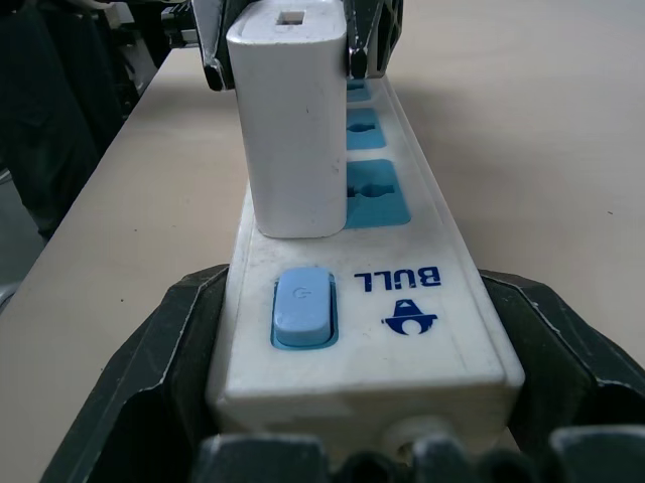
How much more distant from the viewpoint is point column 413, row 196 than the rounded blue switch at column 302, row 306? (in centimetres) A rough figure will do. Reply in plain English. Point column 413, row 196 is farther from the camera than the rounded blue switch at column 302, row 306 by 3 centimeters.
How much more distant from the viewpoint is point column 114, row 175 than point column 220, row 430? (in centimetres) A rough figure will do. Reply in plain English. Point column 114, row 175 is farther from the camera than point column 220, row 430 by 12 centimeters.
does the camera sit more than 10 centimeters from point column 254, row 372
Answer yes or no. no
